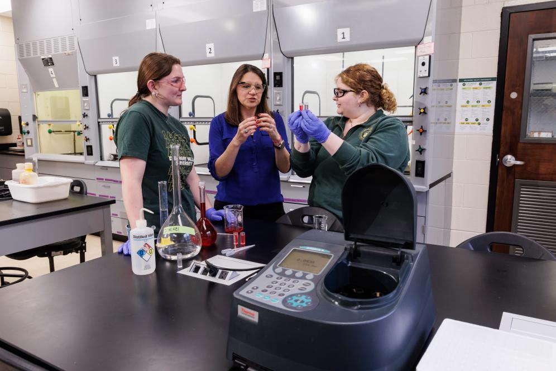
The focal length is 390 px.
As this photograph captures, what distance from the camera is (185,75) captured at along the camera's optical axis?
4164 millimetres

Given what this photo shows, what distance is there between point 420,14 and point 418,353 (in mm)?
2334

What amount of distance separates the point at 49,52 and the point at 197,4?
237 centimetres

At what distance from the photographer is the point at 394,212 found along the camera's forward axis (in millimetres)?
779

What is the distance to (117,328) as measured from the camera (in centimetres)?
85

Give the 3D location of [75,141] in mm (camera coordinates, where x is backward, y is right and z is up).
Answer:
(-5211, -2679, 580)

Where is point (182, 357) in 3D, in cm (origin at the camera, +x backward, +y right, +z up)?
(-74, -18, -32)

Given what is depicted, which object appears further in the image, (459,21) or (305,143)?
(459,21)

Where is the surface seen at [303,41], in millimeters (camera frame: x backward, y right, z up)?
(-2963, 191, 1082)

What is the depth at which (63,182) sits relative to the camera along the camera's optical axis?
105 inches

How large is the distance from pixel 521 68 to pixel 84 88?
4.28m

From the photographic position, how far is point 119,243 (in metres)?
4.41

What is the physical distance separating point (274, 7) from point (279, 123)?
1313mm

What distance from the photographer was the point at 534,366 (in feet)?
2.01

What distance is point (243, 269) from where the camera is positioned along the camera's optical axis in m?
1.13

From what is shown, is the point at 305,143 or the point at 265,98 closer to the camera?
the point at 305,143

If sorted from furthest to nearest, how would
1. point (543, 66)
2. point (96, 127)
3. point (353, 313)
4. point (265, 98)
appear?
point (96, 127) → point (543, 66) → point (265, 98) → point (353, 313)

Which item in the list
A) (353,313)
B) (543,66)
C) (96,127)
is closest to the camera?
(353,313)

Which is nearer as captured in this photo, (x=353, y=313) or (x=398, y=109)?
(x=353, y=313)

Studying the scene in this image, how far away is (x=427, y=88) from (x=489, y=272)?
172cm

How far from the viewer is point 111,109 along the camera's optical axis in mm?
4609

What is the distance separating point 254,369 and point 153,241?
22.6 inches

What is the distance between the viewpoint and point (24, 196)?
2.62 meters
